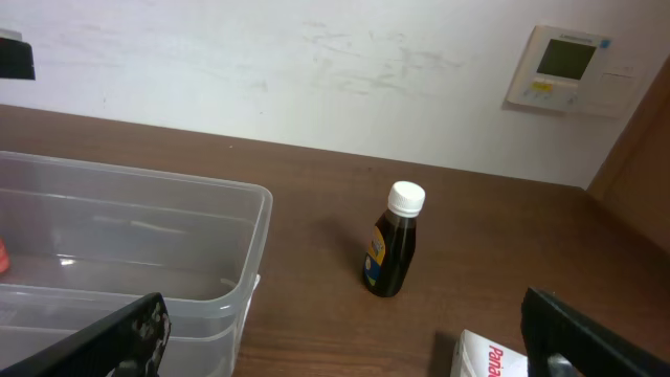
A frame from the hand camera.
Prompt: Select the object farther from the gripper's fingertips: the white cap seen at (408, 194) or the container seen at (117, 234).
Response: the container

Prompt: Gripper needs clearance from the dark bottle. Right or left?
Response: left

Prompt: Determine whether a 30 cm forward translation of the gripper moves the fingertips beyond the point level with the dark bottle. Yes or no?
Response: yes

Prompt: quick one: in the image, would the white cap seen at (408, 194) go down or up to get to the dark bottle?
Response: down

